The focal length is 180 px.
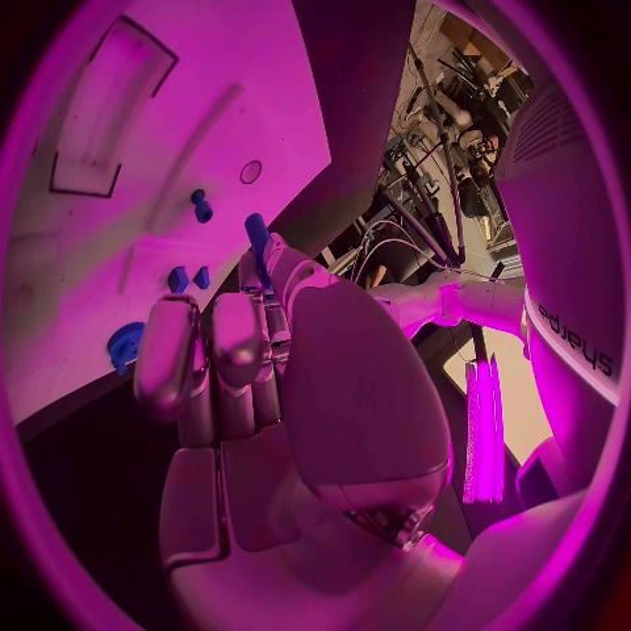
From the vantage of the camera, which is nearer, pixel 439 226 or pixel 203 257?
pixel 203 257

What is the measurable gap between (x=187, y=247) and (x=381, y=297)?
32.4 centimetres

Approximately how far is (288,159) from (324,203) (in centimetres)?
17.3

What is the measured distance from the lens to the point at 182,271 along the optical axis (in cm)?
16.4

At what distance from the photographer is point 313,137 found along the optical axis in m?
0.159

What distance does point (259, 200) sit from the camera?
0.186 metres

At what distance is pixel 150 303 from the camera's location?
0.535 ft

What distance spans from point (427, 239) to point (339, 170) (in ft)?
1.462

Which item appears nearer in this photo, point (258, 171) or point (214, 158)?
point (214, 158)

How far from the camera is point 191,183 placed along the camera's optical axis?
10.4cm

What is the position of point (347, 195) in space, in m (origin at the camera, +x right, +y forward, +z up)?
(0.085, 0.365, 0.218)

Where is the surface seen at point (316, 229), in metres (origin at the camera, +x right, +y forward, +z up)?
(0.014, 0.415, 0.167)

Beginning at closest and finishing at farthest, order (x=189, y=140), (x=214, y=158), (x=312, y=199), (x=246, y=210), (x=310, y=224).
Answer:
1. (x=189, y=140)
2. (x=214, y=158)
3. (x=246, y=210)
4. (x=312, y=199)
5. (x=310, y=224)

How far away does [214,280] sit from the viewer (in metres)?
0.260

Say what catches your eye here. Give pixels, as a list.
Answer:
- small blue peg [258, 243]

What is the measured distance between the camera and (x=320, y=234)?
18.55 inches

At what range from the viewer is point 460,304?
0.351 metres

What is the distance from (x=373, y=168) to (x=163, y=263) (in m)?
0.406
